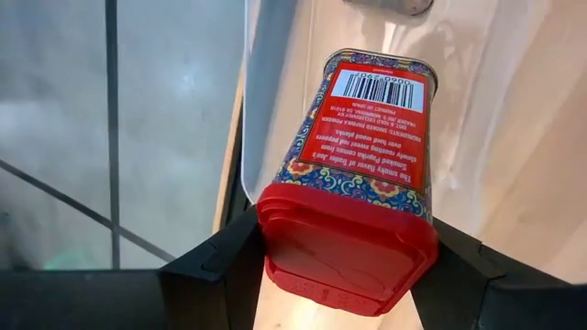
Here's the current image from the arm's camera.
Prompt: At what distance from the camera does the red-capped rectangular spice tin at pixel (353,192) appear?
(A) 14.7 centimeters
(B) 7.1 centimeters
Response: (B)

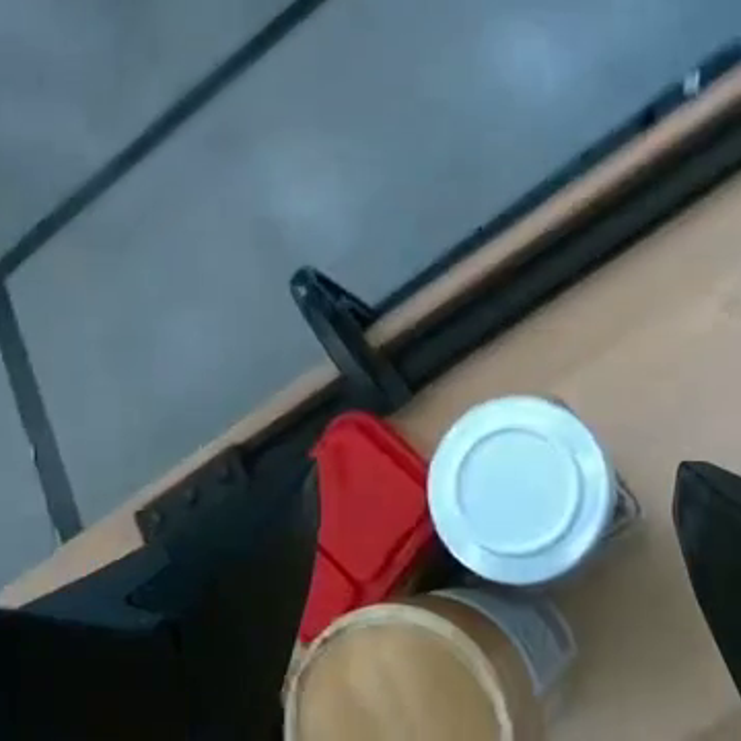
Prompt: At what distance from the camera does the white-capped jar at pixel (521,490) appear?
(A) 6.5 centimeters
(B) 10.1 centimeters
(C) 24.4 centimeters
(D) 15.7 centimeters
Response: (D)

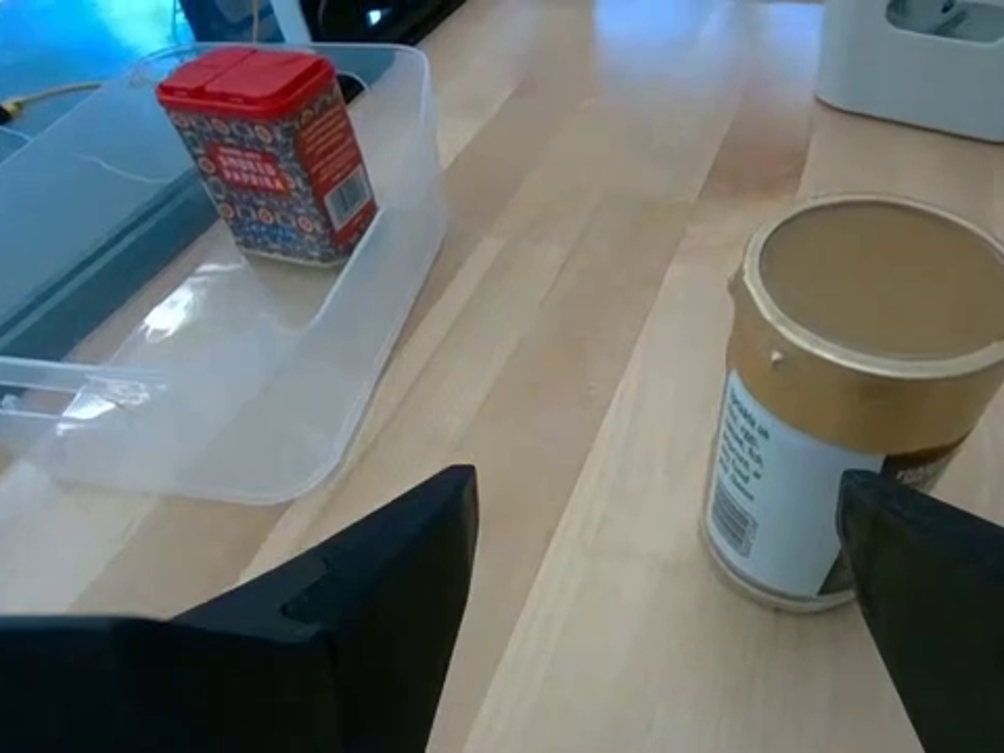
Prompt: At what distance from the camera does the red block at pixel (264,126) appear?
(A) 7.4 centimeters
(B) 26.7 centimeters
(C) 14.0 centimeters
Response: (B)

